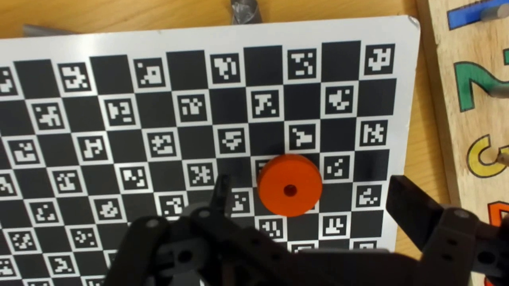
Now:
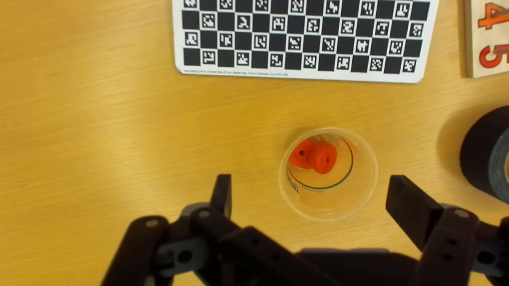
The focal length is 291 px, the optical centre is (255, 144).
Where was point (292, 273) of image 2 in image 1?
on the gripper
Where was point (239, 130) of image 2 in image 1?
out of view
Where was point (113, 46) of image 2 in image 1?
out of view
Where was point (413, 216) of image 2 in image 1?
on the gripper
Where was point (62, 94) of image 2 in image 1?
out of view
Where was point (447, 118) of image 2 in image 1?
out of view
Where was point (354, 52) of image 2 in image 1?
out of view
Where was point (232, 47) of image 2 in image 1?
out of view
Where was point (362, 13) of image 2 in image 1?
hidden
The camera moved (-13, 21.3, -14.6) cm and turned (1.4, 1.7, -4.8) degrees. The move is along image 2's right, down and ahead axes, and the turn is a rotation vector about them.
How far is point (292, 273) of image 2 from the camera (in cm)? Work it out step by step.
Same point in image 1: it moves with the camera, so can't triangulate
Depth by eye ≈ 7.6 cm
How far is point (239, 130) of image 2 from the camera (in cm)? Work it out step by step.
Same point in image 1: out of view, so can't triangulate
Depth by eye ≈ 37.4 cm
